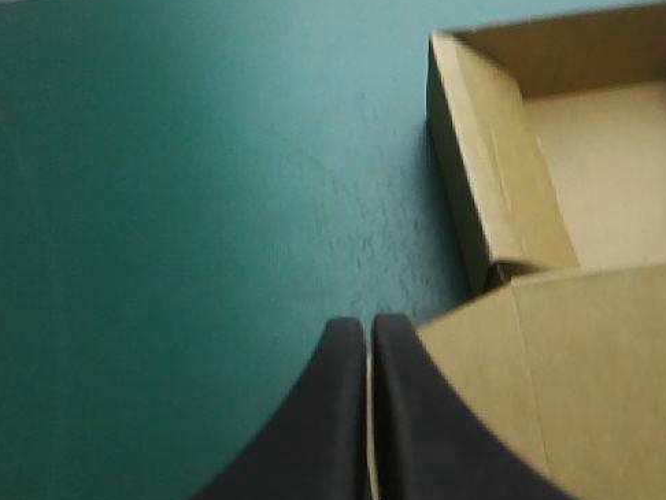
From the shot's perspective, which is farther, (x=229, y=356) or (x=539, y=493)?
(x=229, y=356)

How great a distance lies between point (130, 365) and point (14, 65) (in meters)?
0.266

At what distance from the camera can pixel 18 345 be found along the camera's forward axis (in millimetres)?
447

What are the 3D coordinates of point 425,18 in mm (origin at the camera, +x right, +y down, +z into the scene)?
(75, -188, 534)

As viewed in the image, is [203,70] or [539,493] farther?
[203,70]

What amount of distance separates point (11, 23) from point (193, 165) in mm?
209

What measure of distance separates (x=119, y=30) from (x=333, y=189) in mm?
227

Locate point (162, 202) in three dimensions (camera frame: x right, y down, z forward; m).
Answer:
(-0.119, -0.034, 0.480)

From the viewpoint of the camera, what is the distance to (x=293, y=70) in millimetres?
520

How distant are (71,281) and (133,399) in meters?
0.091

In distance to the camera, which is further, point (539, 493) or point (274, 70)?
point (274, 70)

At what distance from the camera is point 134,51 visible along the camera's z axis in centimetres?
53.3

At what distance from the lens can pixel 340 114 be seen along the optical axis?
502 millimetres

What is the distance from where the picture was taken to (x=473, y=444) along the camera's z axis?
3.11 inches

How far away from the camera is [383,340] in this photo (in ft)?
0.347

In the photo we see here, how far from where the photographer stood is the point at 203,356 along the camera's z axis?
43.7cm

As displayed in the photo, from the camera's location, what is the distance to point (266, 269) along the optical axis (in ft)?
1.499
